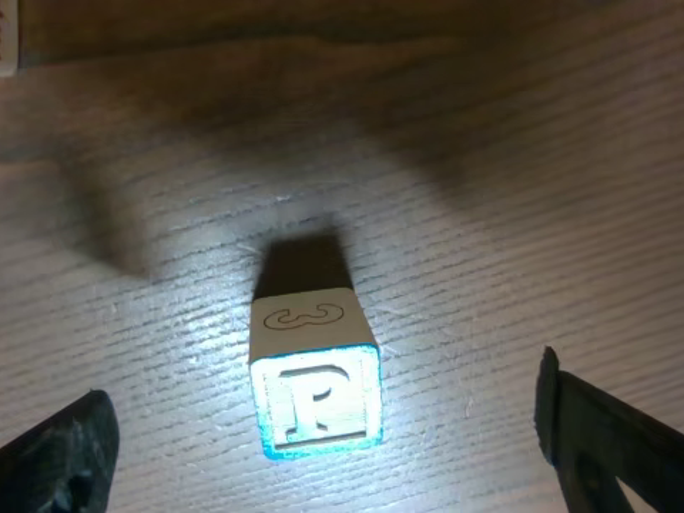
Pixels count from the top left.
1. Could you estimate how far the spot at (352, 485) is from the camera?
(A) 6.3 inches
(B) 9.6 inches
A
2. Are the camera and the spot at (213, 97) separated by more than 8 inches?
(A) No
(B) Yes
A
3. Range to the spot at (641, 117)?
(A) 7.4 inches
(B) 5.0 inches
B
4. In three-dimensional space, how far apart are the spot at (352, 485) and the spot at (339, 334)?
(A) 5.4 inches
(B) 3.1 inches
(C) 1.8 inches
B
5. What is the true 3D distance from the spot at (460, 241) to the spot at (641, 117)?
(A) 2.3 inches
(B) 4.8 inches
A
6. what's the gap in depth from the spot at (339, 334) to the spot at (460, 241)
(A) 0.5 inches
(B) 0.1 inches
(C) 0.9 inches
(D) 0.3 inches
C
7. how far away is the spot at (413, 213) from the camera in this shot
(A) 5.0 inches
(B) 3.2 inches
A
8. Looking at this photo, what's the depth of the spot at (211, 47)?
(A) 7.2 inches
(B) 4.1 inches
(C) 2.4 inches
B
